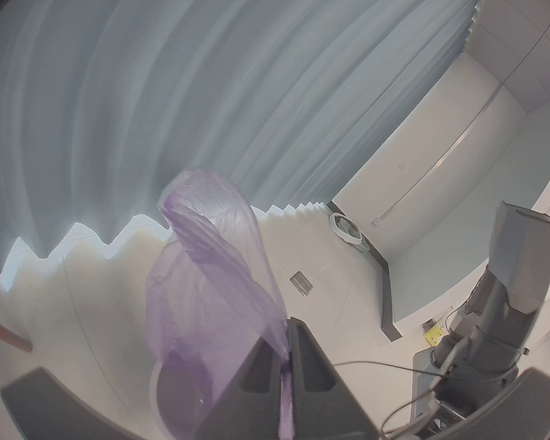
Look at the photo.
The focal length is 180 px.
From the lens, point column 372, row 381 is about 0.60 meters away.
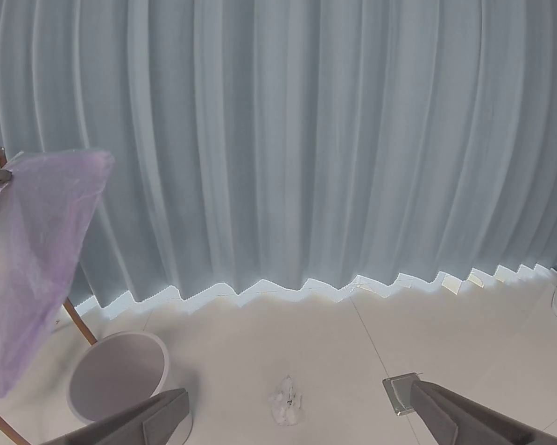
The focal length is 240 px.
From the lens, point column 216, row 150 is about 0.72 meters away.
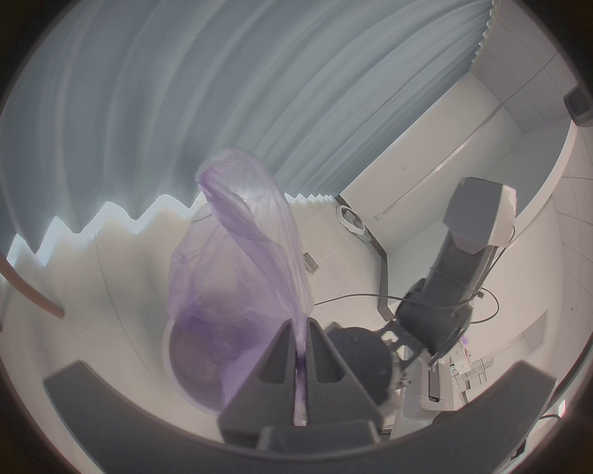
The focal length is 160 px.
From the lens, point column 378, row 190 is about 1.89 meters away.
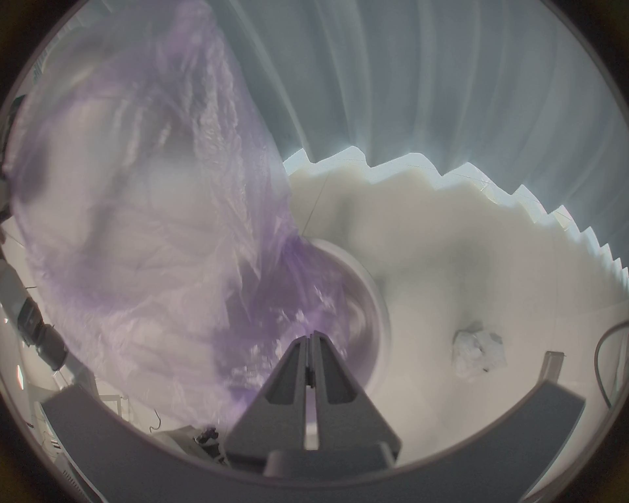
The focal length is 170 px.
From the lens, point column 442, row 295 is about 0.32 meters away.
